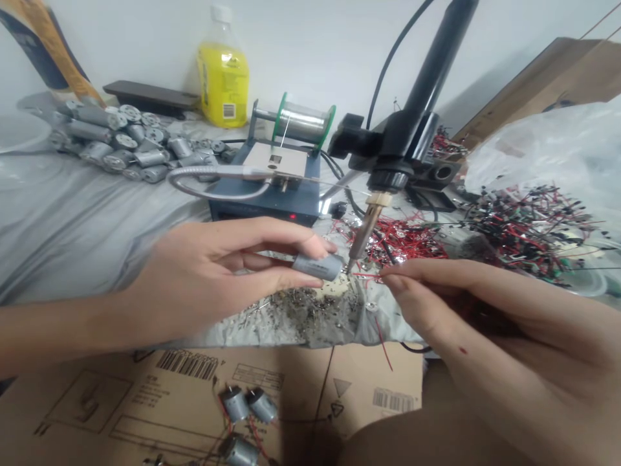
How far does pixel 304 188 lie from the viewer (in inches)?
9.16

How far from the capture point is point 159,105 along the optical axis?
37.7cm

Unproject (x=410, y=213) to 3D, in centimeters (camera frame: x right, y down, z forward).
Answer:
(17.1, -4.6, 37.9)

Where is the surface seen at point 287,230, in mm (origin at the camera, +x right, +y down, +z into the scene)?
(-13, -2, 110)

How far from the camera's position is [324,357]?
1.009ft

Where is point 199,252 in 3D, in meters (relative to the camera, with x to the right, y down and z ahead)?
(-0.056, 0.013, 0.097)

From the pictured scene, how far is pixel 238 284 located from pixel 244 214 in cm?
11.9

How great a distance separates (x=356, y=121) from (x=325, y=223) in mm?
193

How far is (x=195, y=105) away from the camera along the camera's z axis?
1.280 feet

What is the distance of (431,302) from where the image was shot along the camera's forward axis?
111mm

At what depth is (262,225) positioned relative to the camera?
104 millimetres

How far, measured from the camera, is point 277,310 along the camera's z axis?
0.647 ft

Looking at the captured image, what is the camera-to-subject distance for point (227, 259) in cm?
14.6

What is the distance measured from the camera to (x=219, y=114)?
380mm

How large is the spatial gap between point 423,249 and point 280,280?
25.7cm
